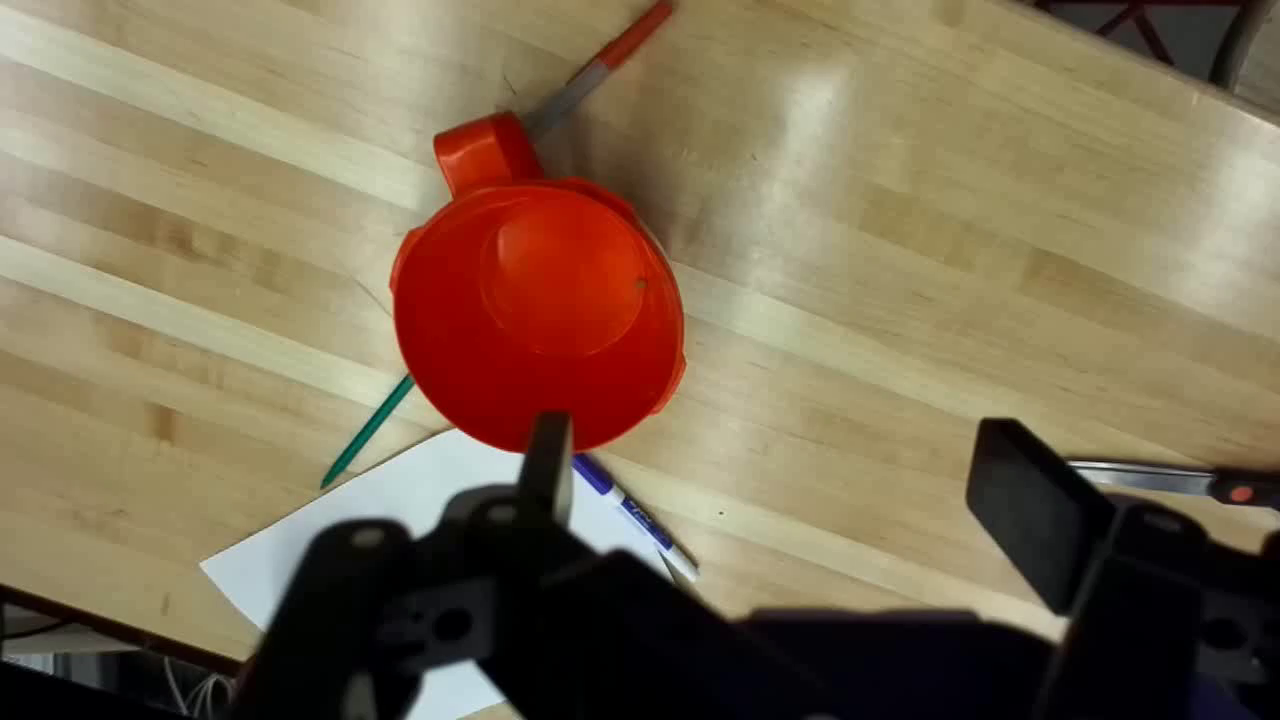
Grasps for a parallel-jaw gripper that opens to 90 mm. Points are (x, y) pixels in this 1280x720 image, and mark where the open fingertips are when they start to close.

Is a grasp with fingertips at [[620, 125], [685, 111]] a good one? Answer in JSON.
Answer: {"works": false, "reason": "misses"}

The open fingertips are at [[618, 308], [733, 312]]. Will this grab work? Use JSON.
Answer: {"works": true}

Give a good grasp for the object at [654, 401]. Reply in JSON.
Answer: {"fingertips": [[445, 143], [502, 251]]}

